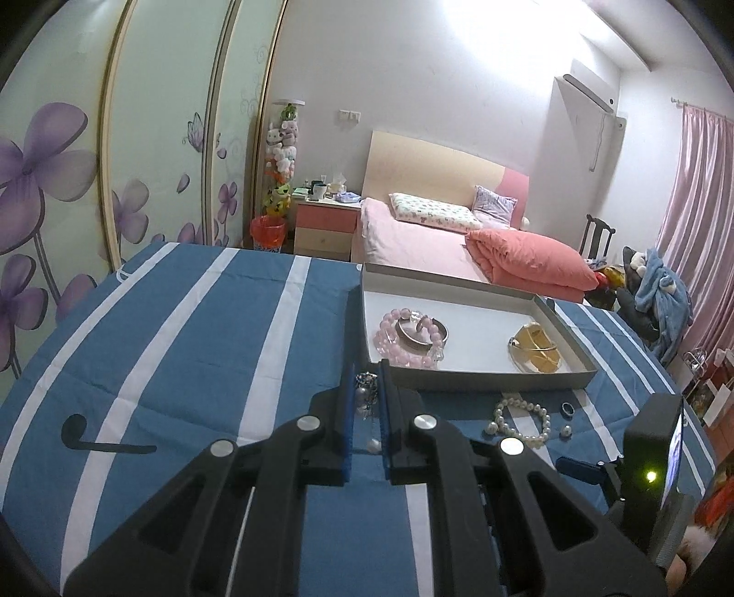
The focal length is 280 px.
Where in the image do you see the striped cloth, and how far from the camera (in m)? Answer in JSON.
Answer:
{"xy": [184, 349], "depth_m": 0.244}

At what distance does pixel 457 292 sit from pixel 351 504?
13.68 inches

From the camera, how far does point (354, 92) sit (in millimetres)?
1710

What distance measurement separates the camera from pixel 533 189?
216.4cm

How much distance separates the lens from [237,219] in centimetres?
181.0

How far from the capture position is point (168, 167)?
2.773ft

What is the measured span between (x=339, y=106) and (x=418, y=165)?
77.2cm

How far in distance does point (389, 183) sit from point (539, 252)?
1.280m

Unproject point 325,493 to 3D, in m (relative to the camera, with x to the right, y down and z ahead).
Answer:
(-0.029, 0.137, 0.164)

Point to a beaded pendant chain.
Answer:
(366, 398)

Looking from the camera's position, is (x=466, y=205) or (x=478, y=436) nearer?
(x=478, y=436)

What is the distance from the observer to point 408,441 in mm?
72

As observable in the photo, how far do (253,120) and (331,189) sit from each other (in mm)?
816

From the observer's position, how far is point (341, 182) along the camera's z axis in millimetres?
1990

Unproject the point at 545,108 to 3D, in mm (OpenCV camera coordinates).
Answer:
(1640, -1748, 1734)

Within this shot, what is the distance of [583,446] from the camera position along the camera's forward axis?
21.3 centimetres

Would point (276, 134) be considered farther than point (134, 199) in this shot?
Yes

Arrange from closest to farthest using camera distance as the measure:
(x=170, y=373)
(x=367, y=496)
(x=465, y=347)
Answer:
(x=367, y=496) < (x=170, y=373) < (x=465, y=347)

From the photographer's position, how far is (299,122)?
180.1 centimetres
